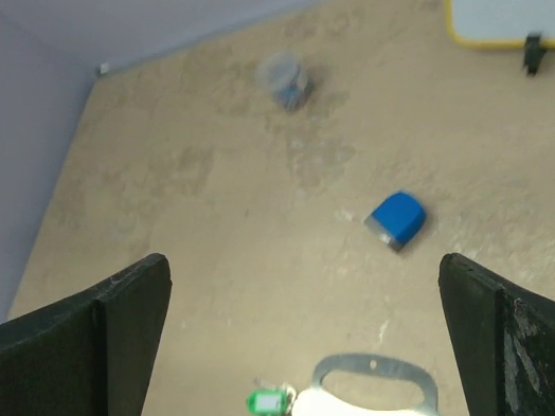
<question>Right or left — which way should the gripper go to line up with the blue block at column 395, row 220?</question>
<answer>right</answer>
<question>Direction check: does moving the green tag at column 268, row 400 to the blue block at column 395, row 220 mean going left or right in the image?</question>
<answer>right</answer>
